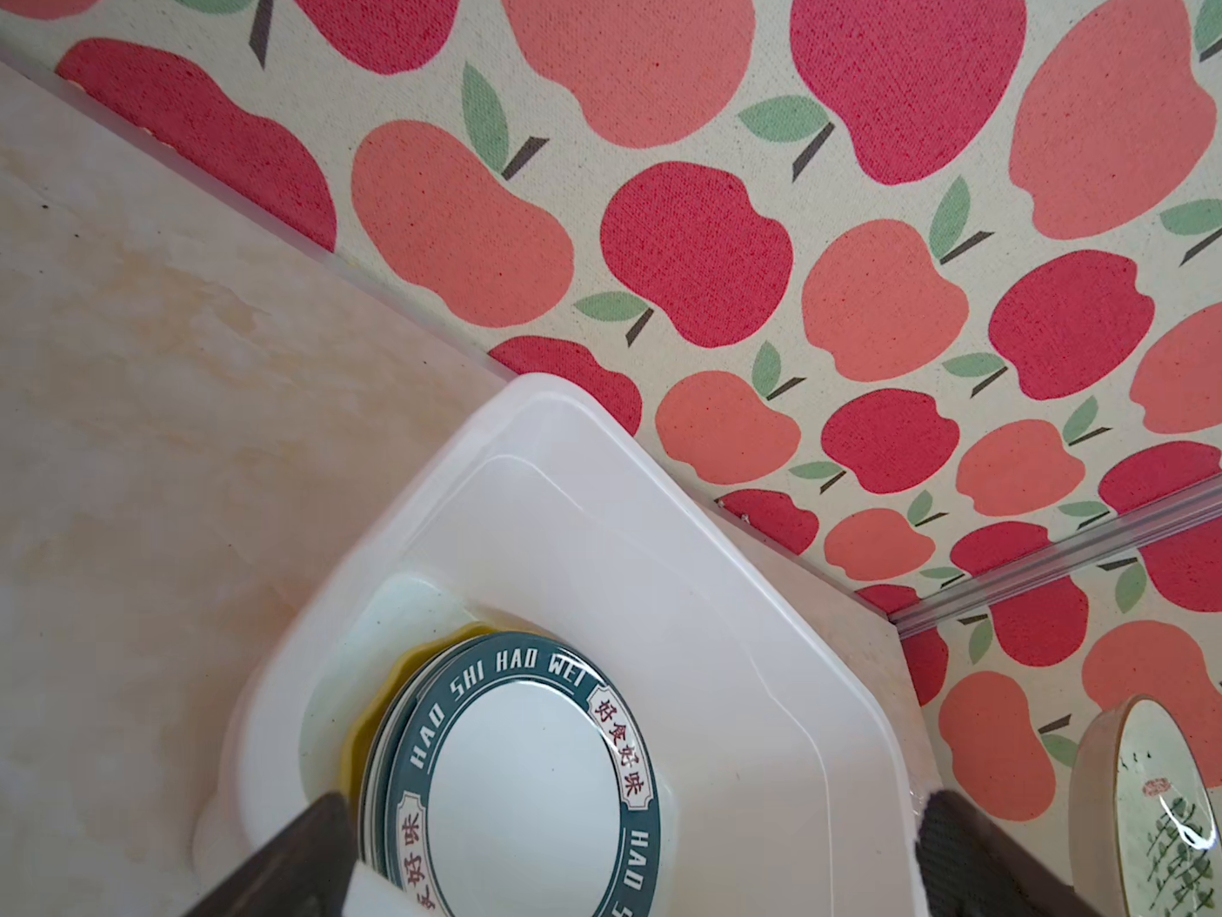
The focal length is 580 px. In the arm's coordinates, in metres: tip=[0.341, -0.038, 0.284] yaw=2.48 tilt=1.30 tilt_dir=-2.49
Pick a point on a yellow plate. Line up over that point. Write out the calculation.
Yellow plate: pixel (401, 674)
Where the gripper would land: (385, 895)
Error right in the image ≈ 0.040 m
Error up in the image ≈ 0.116 m
Image right, in the arm's axes = (cos(yaw), sin(yaw)) = (cos(2.48), sin(2.48)) = (-0.789, 0.614)
Image up, in the arm's axes = (-sin(yaw), cos(yaw)) = (-0.614, -0.789)
Move = error right × image right + error up × image up = 0.040 × (-0.789, 0.614) + 0.116 × (-0.614, -0.789) = (-0.103, -0.067) m
Goal = tip + move = (0.341, -0.038) + (-0.103, -0.067) = (0.238, -0.105) m
Length of the move = √((-0.103)² + (-0.067)²) = 0.123 m
Lined up already (within 0.02 m)? 0.123 ≥ 0.02, so no
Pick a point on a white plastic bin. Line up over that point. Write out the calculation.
White plastic bin: pixel (719, 589)
Where the gripper would land: (385, 895)
Error right in the image ≈ 0.166 m
Error up in the image ≈ 0.162 m
Image right, in the arm's axes = (cos(yaw), sin(yaw)) = (cos(2.48), sin(2.48)) = (-0.789, 0.614)
Image up, in the arm's axes = (-sin(yaw), cos(yaw)) = (-0.614, -0.789)
Move = error right × image right + error up × image up = 0.166 × (-0.789, 0.614) + 0.162 × (-0.614, -0.789) = (-0.230, -0.026) m
Goal = tip + move = (0.341, -0.038) + (-0.230, -0.026) = (0.111, -0.064) m
Length of the move = √((-0.230)² + (-0.026)²) = 0.231 m
Lined up already (within 0.02 m)? 0.231 ≥ 0.02, so no
